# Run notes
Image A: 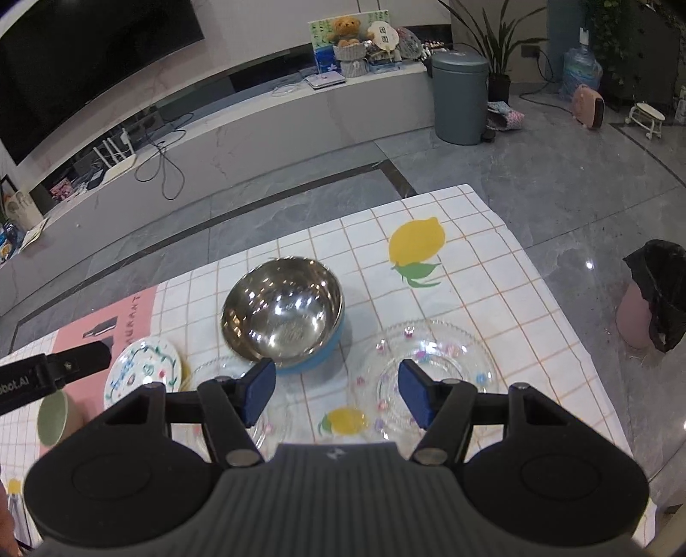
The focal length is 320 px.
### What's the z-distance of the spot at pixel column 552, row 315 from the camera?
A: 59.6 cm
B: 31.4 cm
B: 31.4 cm

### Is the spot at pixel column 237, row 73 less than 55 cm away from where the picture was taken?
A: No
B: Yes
A: No

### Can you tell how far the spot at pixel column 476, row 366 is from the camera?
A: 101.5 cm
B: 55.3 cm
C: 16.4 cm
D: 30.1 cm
D: 30.1 cm

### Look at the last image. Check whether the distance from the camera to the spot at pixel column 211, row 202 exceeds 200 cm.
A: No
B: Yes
A: No

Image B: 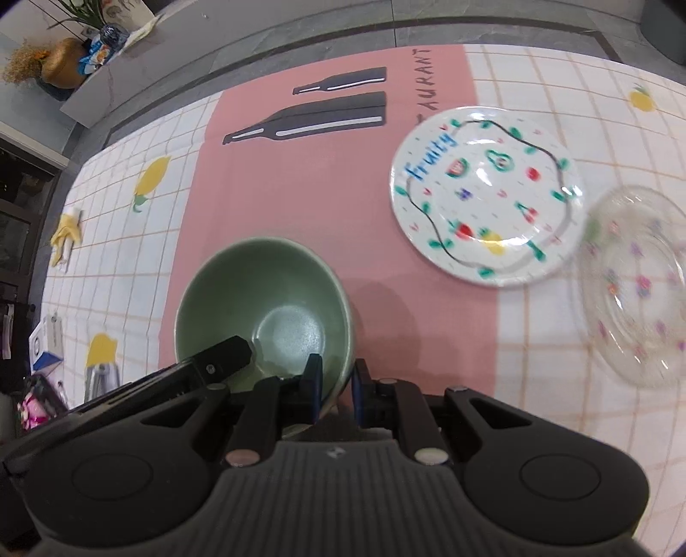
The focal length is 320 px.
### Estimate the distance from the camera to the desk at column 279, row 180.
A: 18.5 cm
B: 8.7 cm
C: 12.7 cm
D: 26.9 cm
D: 26.9 cm

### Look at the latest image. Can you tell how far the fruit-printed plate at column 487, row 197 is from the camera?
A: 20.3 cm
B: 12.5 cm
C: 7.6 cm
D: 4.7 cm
A: 20.3 cm

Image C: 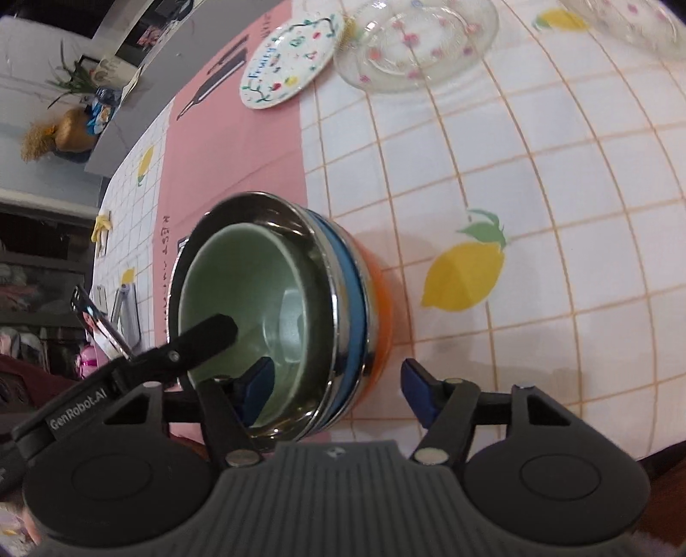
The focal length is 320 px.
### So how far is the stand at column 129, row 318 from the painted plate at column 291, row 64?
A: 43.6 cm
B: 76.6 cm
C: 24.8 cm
A: 43.6 cm

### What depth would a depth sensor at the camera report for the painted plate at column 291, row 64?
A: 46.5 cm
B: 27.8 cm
B: 27.8 cm

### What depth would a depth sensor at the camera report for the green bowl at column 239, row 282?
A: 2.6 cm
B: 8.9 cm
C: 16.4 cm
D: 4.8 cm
C: 16.4 cm

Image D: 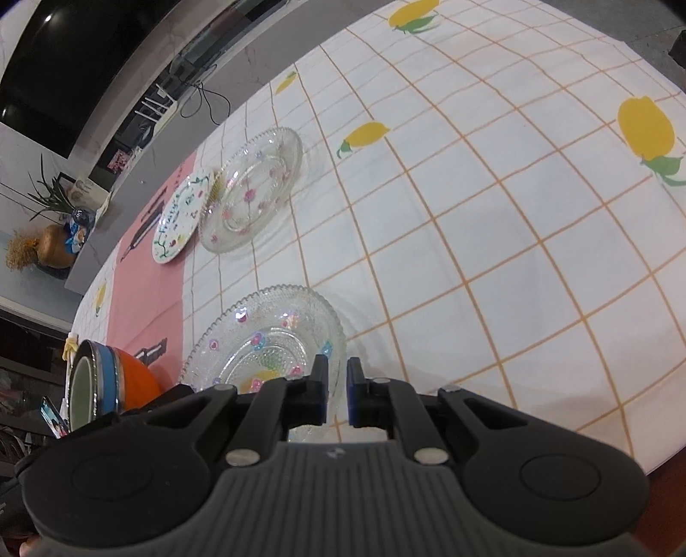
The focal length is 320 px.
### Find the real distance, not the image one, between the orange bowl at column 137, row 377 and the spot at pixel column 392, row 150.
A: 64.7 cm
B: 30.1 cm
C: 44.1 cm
B: 30.1 cm

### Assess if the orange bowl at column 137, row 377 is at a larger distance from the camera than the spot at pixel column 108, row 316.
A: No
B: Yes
A: No

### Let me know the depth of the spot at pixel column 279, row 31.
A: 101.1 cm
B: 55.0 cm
A: 101.1 cm

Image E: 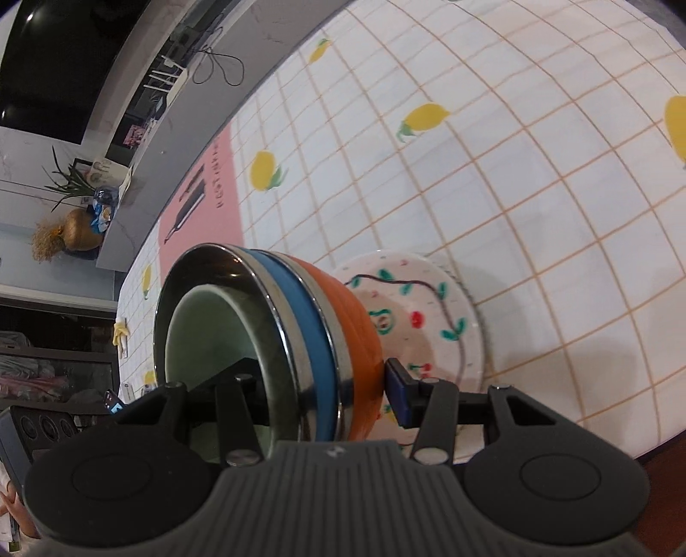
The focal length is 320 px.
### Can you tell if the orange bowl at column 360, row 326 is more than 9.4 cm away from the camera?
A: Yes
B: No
A: Yes

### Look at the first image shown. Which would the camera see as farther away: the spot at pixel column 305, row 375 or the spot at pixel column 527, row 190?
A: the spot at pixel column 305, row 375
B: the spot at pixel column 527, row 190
B: the spot at pixel column 527, row 190

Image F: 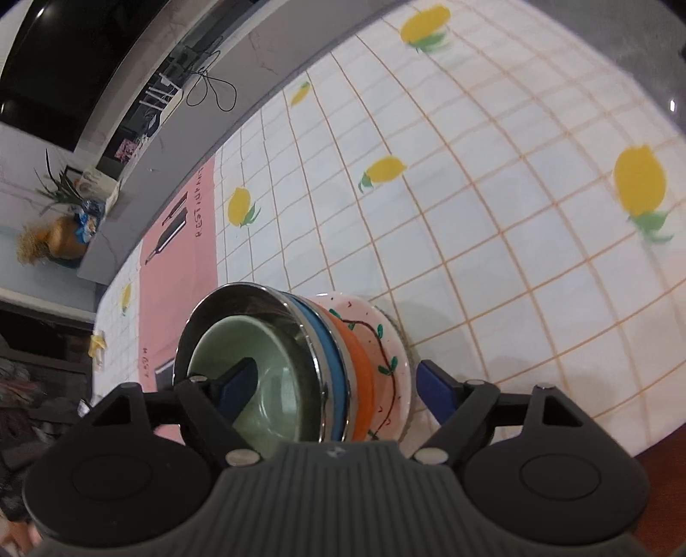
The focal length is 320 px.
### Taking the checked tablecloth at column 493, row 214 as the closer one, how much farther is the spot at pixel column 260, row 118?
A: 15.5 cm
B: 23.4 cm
B: 23.4 cm

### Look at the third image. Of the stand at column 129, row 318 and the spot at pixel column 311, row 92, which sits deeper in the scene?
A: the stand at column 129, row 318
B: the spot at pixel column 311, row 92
A: the stand at column 129, row 318

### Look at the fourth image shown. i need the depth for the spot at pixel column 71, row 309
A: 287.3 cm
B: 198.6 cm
B: 198.6 cm

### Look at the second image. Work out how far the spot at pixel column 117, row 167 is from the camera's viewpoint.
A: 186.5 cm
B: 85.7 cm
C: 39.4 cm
C: 39.4 cm

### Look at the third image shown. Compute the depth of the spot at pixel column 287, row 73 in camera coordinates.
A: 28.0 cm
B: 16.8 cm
A: 28.0 cm

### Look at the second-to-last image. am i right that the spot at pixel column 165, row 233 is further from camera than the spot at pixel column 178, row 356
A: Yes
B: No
A: Yes

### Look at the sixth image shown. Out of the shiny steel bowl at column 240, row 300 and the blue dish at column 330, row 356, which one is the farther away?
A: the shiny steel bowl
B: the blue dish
A: the shiny steel bowl

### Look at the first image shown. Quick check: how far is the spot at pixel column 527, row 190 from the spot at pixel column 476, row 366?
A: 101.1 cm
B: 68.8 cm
A: 101.1 cm

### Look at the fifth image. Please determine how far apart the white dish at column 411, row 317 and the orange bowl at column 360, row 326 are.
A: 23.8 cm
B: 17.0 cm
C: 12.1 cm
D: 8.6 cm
D: 8.6 cm

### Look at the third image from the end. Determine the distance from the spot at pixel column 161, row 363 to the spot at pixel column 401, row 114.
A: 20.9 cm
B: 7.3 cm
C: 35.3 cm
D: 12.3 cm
C: 35.3 cm

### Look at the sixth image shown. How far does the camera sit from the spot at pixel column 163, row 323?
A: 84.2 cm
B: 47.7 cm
B: 47.7 cm

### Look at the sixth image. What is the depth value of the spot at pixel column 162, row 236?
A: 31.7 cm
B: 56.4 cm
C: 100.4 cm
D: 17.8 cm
B: 56.4 cm

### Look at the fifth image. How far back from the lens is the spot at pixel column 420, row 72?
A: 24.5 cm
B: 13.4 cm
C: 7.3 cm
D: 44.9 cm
A: 24.5 cm

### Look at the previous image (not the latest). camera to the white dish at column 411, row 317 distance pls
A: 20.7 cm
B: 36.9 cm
A: 20.7 cm

